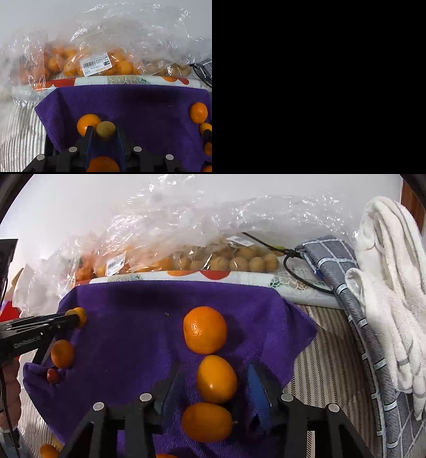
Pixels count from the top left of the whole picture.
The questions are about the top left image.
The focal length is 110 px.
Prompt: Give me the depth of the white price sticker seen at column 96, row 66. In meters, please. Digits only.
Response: 0.20

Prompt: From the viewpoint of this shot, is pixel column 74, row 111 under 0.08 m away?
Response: No

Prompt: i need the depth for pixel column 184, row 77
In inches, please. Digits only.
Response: 9

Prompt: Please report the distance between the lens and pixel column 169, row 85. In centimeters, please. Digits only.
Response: 17

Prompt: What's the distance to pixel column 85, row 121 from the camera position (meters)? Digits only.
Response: 0.13

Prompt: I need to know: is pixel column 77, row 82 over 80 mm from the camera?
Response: Yes

